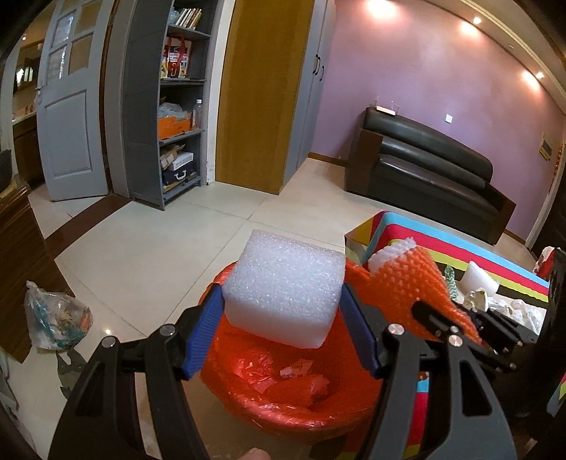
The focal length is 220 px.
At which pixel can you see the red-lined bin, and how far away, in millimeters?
(294, 396), 305 millimeters

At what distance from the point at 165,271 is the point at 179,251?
0.134 m

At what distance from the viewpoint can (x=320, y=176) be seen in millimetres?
1956

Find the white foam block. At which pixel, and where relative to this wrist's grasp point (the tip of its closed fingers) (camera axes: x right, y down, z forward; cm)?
(285, 287), offset (0.2, -0.6, -1.7)

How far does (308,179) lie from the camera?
72.86 inches

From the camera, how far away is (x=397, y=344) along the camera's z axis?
0.212 feet

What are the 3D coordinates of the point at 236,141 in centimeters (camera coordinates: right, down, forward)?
(-30.6, -61.2, 135.4)

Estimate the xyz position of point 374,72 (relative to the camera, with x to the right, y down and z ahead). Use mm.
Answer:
(978, -1717, 1710)

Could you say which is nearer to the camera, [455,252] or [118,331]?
[455,252]

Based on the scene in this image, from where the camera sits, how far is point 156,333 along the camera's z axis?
0.068m

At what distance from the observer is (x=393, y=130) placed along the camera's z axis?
71.75 inches

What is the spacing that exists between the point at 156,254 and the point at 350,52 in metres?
2.527

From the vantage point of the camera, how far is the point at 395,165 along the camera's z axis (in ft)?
5.047

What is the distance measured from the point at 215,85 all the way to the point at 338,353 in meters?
1.482

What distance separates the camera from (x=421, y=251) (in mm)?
179

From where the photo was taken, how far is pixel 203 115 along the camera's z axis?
116.6cm

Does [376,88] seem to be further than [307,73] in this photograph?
Yes

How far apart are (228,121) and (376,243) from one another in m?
1.247
